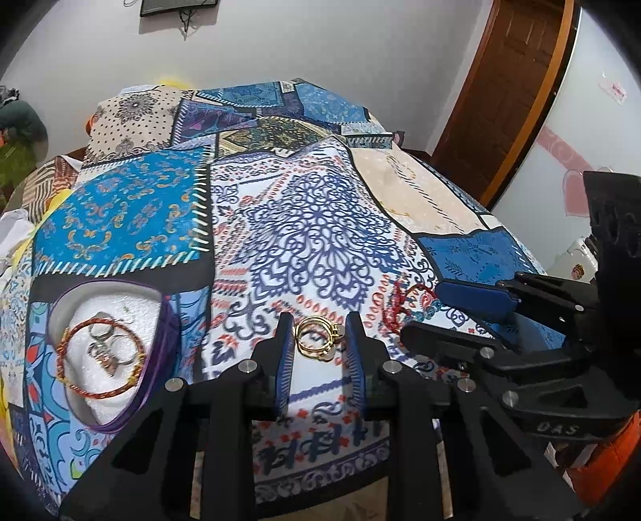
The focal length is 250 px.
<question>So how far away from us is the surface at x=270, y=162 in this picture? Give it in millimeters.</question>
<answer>261</answer>
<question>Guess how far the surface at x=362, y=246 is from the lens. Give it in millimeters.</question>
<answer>168</answer>
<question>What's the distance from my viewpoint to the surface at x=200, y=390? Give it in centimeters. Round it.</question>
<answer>7</answer>
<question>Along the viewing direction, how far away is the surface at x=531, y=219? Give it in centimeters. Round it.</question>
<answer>82</answer>
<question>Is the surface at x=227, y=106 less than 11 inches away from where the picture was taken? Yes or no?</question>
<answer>No.</answer>
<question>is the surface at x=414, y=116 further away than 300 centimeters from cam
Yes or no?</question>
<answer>No.</answer>
